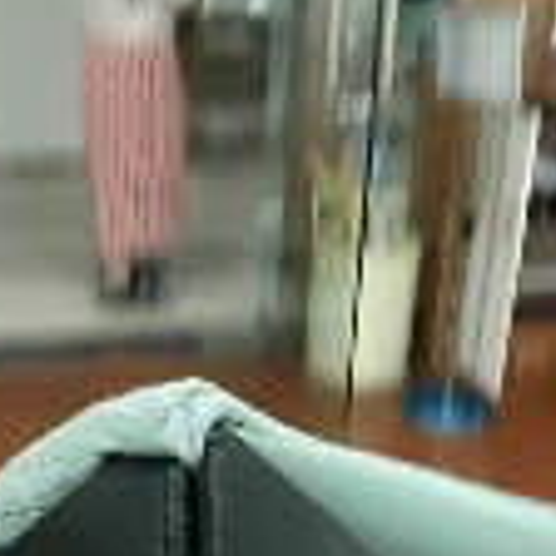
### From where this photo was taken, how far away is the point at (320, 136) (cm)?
257.6 cm.

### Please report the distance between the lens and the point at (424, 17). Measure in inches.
98.7 in.

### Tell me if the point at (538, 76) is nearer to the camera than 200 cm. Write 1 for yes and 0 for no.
0

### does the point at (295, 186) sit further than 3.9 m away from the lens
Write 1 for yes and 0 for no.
0

